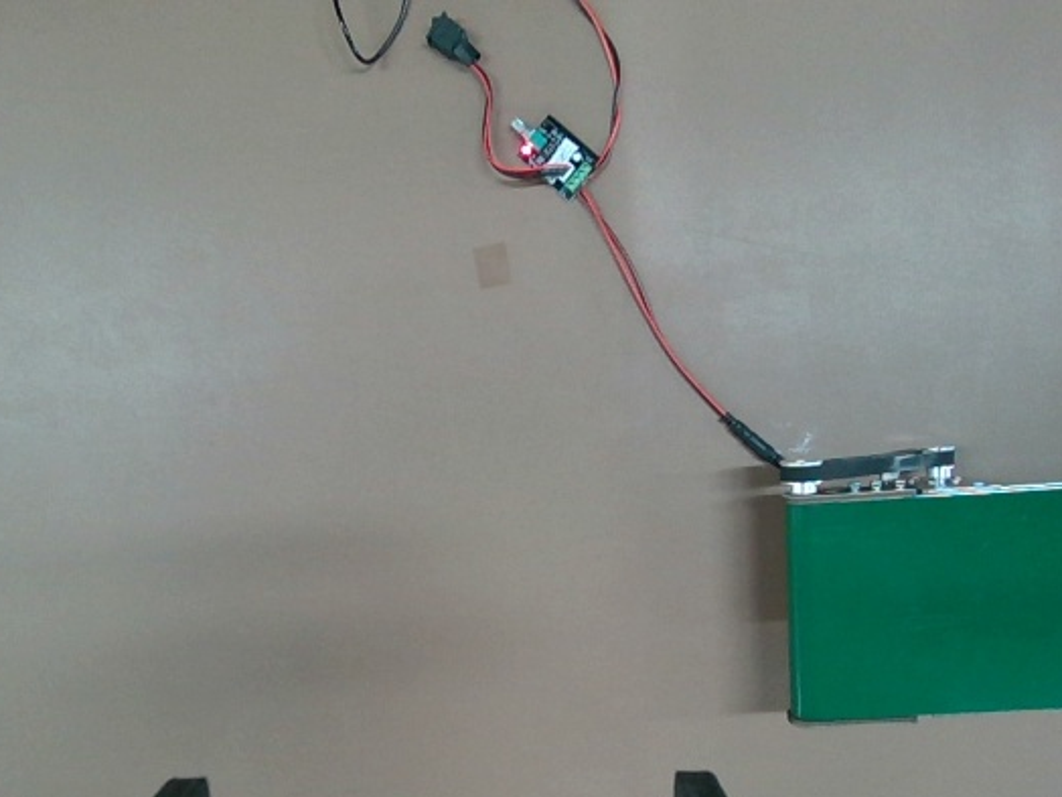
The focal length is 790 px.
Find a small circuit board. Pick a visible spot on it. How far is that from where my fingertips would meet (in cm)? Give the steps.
Where the fingertips would meet: at (447, 792), depth ≈ 16.4 cm
Small circuit board: at (546, 142), depth ≈ 54.6 cm
Forward = object depth − fingertip depth = 54.6 − 16.4 = 38.2 cm
Right of the fingertips ≈ 4.5 cm
Down from the fingertips ≈ -30.8 cm
Distance = √(forward² + right² + down²) = √(38.2² + 4.5² + (-30.8)²) = 49.3 cm
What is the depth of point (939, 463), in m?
0.53
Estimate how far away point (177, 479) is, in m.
0.61
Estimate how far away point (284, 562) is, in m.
0.61
